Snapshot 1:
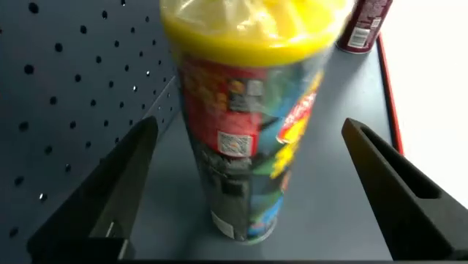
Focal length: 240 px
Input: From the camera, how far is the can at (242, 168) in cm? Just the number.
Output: 12.7
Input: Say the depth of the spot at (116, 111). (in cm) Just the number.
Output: 23.1
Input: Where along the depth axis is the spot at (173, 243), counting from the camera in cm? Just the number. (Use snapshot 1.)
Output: 23.0
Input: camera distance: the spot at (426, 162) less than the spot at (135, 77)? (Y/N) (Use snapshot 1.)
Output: N
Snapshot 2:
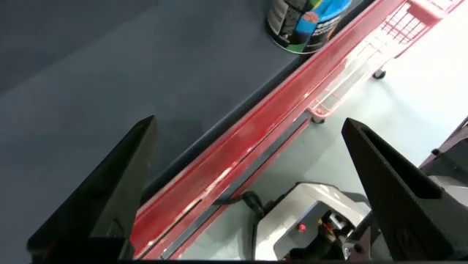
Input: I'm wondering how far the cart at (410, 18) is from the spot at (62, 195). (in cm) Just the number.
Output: 82.5
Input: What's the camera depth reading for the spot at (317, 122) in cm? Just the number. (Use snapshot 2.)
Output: 122.6
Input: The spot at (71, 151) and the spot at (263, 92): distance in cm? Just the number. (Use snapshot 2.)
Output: 16.0
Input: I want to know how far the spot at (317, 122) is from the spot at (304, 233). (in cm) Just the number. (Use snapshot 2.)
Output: 57.4
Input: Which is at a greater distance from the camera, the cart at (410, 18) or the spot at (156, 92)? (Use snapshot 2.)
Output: cart at (410, 18)
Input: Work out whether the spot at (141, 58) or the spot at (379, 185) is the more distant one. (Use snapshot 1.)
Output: spot at (141, 58)
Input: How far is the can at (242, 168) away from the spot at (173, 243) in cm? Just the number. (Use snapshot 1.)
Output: 14.7
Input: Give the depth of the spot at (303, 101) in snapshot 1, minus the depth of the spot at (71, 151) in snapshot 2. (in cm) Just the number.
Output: -7.6
